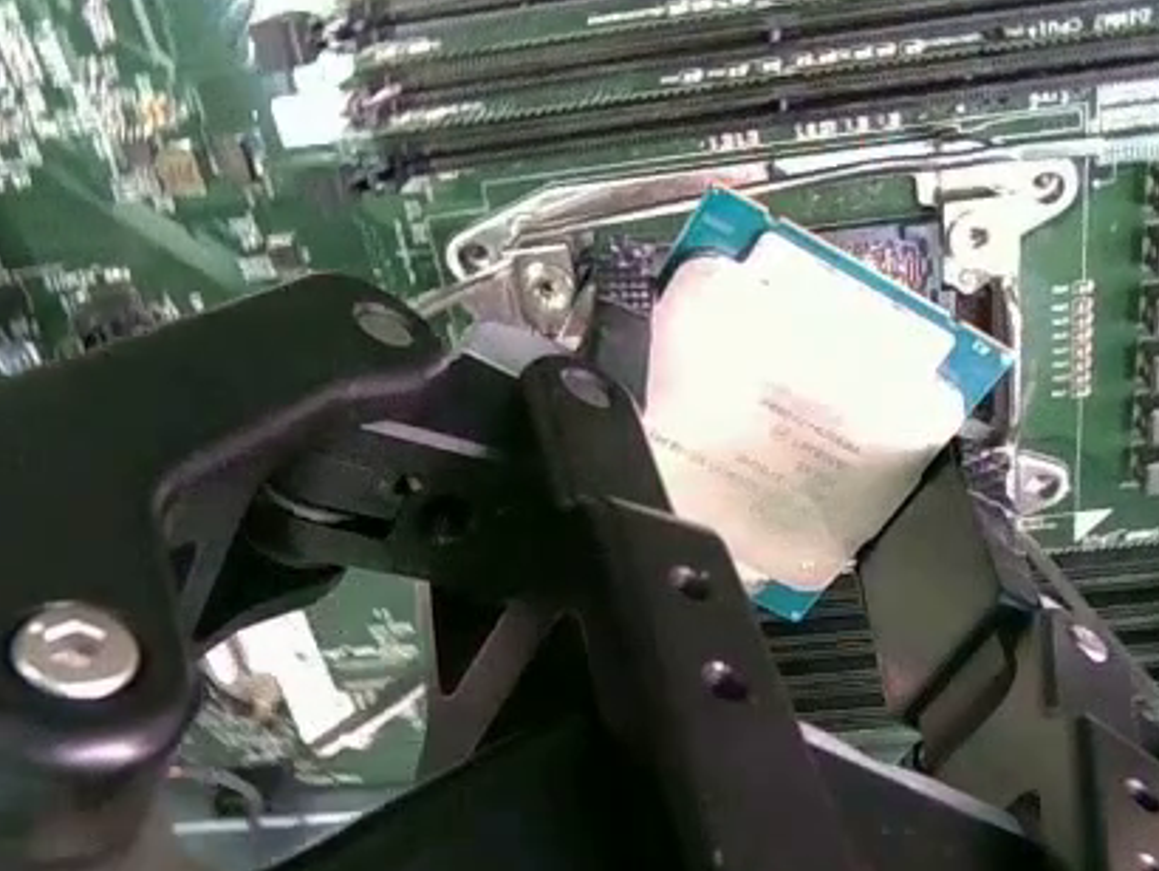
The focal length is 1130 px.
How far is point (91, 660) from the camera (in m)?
0.061
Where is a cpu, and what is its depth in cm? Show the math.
Location: (812, 422)
Edges: (657, 289), (908, 496)
Apparent span = √((908 - 657)² + (496 - 289)²) = 325 px
Real span ≈ 4.3 cm
Depth = focal length × real span / apparent span = 1130 × 4.3 / 325 = 15.0 cm
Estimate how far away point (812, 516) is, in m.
0.149
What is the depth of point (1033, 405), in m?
0.199
